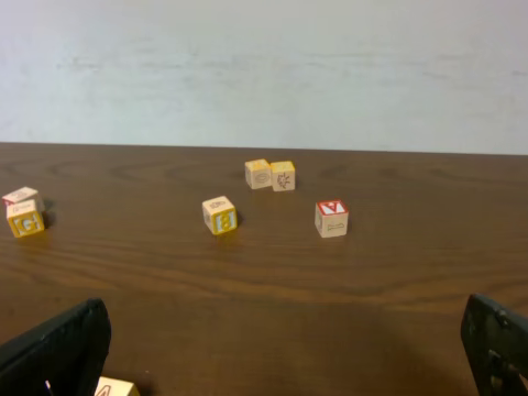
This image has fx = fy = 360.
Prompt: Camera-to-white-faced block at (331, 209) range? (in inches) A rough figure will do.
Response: From the lens, the white-faced block at (331, 209) is about 15 inches away.

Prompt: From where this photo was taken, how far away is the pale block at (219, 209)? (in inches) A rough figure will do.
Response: The depth of the pale block at (219, 209) is 16 inches.

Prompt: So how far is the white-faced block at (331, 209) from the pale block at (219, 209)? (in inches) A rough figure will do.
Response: The 3D distance between the white-faced block at (331, 209) and the pale block at (219, 209) comes to 5 inches.

